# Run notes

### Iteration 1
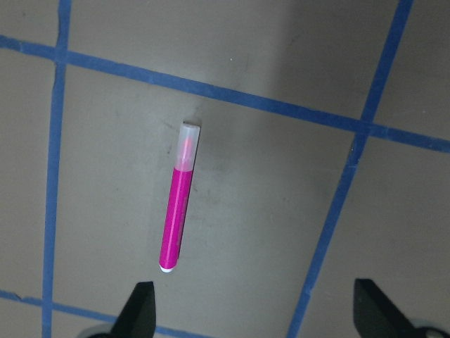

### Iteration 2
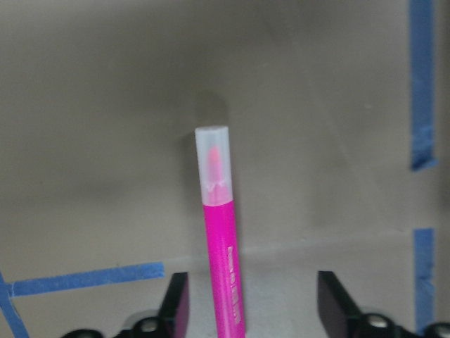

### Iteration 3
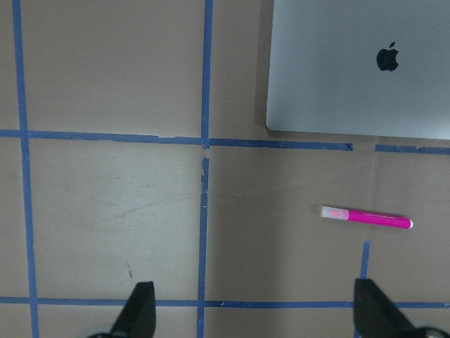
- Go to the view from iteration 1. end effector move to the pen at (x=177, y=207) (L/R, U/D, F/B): Left by 5.4 cm, then up by 1.4 cm, then forward by 11.3 cm.
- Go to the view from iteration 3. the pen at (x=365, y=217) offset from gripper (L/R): Right by 18.2 cm.
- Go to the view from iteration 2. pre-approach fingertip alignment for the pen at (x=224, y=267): Left by 1.4 cm, then up by 0.6 cm.
